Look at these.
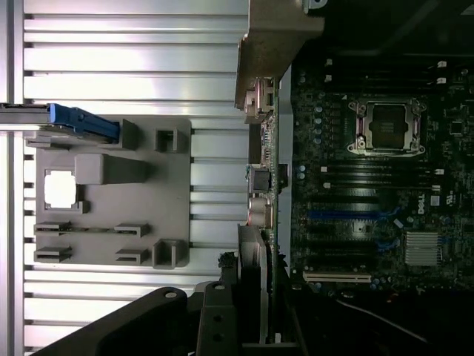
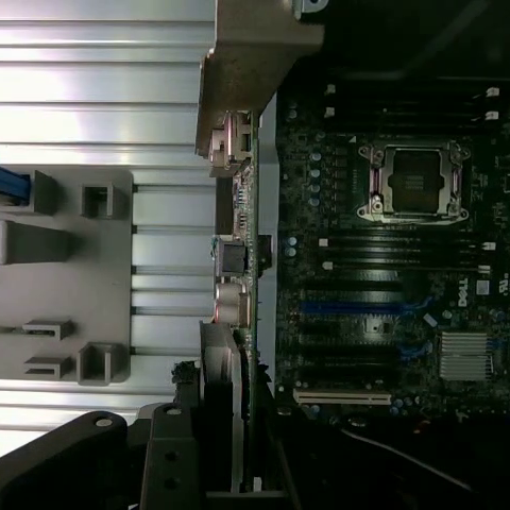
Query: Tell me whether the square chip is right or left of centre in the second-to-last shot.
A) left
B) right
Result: B) right
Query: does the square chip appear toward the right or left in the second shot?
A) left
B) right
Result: B) right
